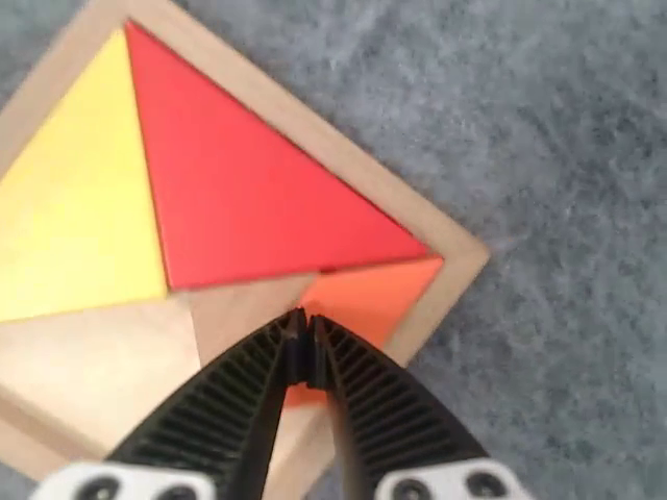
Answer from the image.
camera to the point at (x=572, y=29) distance pls
Answer in a sentence.
Measured from the camera, the point at (x=572, y=29) is 13.5 centimetres away.
What is the distance between the point at (x=459, y=150) and the point at (x=24, y=418), measured point to point? Answer in a sentence.
The segment joining the point at (x=459, y=150) and the point at (x=24, y=418) has a length of 14.1 centimetres.
Camera-to-point at (x=601, y=358) range? Answer in a sentence.
Relative to the camera, the point at (x=601, y=358) sits at a depth of 14.4 centimetres.
Distance between the point at (x=385, y=106) and the point at (x=601, y=358) please
Answer in a sentence.
The point at (x=601, y=358) lies at a distance from the point at (x=385, y=106) of about 10.0 centimetres.
So how far away from us is the point at (x=522, y=25) in this picture? Answer in a sentence.
Along the camera's viewing axis, the point at (x=522, y=25) is 13.4 centimetres out.
Find the depth of the point at (x=24, y=418). Answer in a sentence.
The range from the camera to the point at (x=24, y=418) is 12.8 centimetres.
What's the z-distance of the point at (x=379, y=68) from the camera? Answer in a sentence.
The estimated depth of the point at (x=379, y=68) from the camera is 13.2 centimetres.
